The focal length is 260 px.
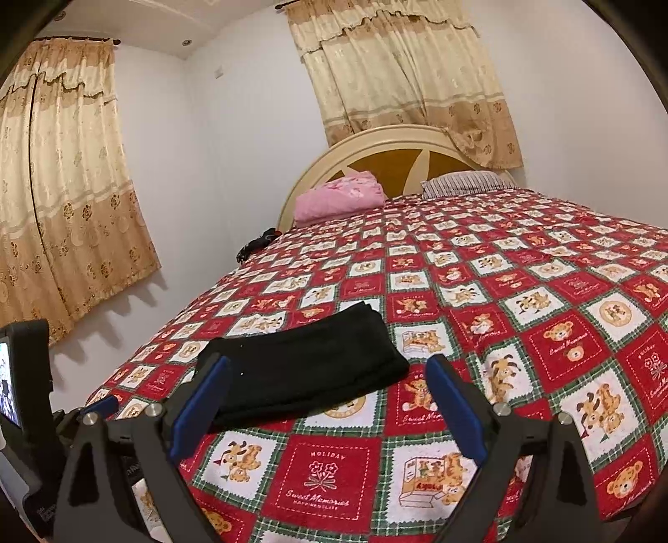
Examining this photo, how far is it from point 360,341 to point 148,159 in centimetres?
192.2

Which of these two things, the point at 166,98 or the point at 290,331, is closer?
the point at 290,331

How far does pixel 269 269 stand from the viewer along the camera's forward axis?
91.1 centimetres

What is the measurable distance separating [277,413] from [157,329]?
149.5cm

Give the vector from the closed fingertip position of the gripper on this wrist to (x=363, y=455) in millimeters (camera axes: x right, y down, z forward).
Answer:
(32, 115, 62)

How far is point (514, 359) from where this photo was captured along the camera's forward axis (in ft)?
0.69

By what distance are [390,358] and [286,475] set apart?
163mm

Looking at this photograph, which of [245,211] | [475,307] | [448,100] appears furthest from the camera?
[245,211]

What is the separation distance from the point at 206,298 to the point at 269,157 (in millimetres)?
1550

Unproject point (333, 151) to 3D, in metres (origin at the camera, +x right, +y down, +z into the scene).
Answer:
(0.048, -1.002, 1.740)

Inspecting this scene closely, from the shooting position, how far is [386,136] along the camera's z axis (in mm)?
1587

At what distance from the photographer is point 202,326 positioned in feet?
1.89

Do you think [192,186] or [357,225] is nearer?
[357,225]

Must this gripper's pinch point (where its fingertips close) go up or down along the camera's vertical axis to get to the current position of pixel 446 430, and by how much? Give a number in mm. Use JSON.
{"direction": "down", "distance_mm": 94}

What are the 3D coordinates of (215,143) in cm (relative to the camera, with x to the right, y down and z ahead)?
(-102.6, -129.9, 193.3)

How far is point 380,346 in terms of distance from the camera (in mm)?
279

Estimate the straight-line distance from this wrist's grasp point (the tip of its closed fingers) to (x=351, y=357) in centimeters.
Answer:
16.3

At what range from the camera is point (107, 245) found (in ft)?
3.29

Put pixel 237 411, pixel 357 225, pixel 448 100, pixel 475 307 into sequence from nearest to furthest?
1. pixel 237 411
2. pixel 475 307
3. pixel 357 225
4. pixel 448 100

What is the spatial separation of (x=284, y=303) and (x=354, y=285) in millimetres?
162

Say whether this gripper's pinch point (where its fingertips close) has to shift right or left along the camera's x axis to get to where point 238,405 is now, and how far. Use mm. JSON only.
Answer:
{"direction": "left", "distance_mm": 102}

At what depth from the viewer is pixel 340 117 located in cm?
162.1

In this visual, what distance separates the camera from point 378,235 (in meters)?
0.90

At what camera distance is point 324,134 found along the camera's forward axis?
172.7 centimetres

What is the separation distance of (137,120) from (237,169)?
1020 millimetres

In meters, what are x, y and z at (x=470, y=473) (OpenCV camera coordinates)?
(0.113, 0.148, 0.137)
